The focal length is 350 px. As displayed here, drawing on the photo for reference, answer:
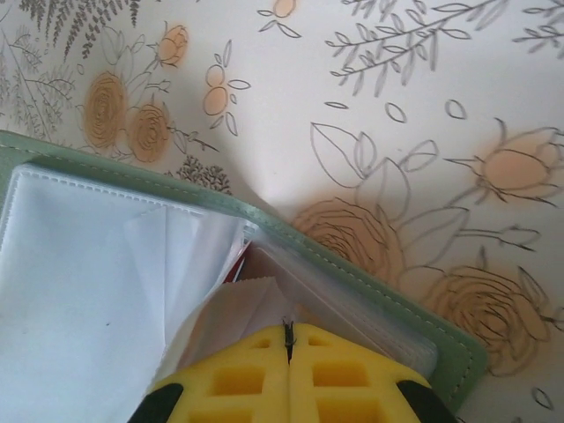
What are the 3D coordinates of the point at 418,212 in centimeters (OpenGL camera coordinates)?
(3.6, 0.0, -9.4)

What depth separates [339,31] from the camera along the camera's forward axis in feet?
0.351

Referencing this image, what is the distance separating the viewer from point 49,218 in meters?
0.089

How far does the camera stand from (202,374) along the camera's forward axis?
6.6cm

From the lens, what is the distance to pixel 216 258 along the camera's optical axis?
4.40 inches

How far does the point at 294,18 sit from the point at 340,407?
0.115 m

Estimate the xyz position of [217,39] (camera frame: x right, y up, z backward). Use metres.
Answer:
(-0.027, 0.068, -0.135)

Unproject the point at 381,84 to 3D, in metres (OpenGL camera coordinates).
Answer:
(0.028, 0.037, -0.100)

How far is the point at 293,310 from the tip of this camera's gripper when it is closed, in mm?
13

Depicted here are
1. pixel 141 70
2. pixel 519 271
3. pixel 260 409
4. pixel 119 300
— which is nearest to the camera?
pixel 260 409

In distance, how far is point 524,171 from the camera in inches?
3.19

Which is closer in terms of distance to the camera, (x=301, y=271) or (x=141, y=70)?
(x=301, y=271)

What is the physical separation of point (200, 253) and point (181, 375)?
0.049 m

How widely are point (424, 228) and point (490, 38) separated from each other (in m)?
0.051

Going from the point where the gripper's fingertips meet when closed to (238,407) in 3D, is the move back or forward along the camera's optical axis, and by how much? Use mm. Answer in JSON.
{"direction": "back", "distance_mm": 36}

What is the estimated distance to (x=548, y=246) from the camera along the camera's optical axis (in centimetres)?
7.8

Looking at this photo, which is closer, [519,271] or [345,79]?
[519,271]

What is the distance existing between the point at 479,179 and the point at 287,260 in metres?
0.058

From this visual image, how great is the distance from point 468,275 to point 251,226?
0.211 ft

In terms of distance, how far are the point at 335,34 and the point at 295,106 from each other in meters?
0.025

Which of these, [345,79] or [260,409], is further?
[345,79]

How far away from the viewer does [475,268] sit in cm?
8.6

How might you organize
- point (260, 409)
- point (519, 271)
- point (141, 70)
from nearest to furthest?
point (260, 409), point (519, 271), point (141, 70)

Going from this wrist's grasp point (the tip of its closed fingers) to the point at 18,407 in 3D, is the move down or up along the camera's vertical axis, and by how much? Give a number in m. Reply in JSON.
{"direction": "down", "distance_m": 0.022}

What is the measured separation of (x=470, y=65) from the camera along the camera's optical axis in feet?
0.287

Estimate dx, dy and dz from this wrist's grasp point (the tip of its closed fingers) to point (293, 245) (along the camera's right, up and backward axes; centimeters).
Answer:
(0.2, 2.5, -1.7)

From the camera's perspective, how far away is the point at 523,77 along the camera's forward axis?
0.267ft
